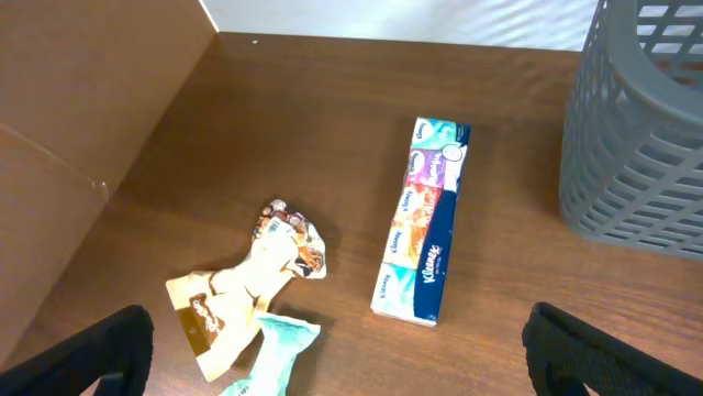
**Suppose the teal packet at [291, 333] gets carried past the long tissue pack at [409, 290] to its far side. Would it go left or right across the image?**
right

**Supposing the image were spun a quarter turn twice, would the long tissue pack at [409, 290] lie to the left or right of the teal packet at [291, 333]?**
left

